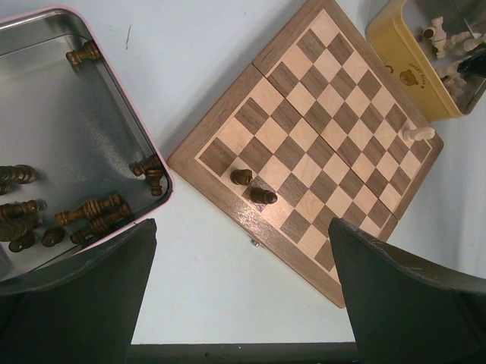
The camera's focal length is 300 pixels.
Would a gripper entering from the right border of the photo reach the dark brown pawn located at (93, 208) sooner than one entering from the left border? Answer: No
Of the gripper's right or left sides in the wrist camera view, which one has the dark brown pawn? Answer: Left
